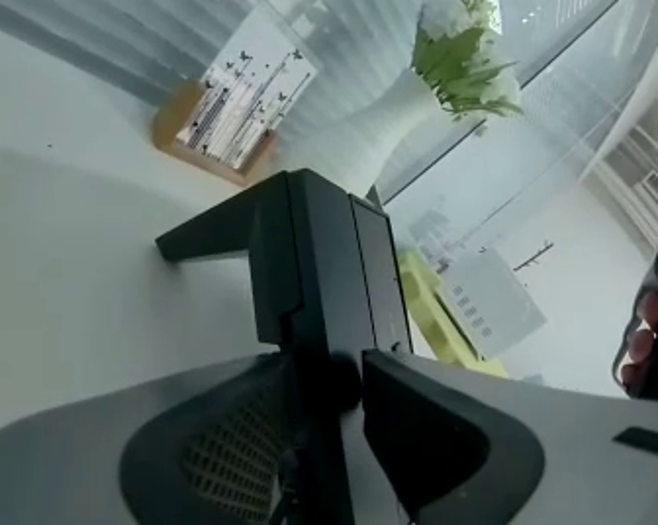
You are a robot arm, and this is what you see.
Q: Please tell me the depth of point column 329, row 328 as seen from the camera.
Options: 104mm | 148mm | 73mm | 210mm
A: 104mm
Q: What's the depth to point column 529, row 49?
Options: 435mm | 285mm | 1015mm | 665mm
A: 435mm
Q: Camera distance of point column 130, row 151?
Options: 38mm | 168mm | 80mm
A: 168mm
